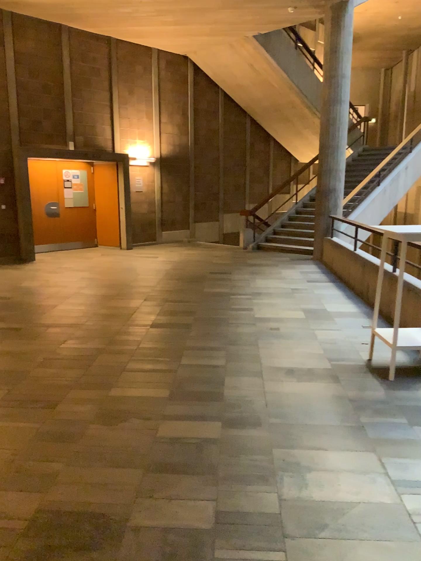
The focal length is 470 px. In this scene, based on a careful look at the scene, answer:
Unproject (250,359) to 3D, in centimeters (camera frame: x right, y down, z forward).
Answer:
(36, 75, 411)

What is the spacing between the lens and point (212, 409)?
3195mm

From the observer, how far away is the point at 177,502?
226 cm

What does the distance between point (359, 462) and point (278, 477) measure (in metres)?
0.49

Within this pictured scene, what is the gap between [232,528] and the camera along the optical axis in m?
2.10

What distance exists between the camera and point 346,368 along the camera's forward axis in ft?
12.8

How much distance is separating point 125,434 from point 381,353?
2.43 meters

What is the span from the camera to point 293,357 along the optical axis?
416 centimetres

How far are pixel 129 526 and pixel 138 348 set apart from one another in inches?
91.5

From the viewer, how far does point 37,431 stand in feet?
9.54

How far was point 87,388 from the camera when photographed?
11.6ft

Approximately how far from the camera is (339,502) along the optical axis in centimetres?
227

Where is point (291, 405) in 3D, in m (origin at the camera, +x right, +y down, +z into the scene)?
(0.57, 0.92, 3.26)

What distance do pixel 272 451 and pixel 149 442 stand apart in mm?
725

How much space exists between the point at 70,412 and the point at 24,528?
1.10 m

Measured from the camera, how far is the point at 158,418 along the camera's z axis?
307 centimetres

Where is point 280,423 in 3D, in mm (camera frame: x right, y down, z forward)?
(459, 962, 3020)
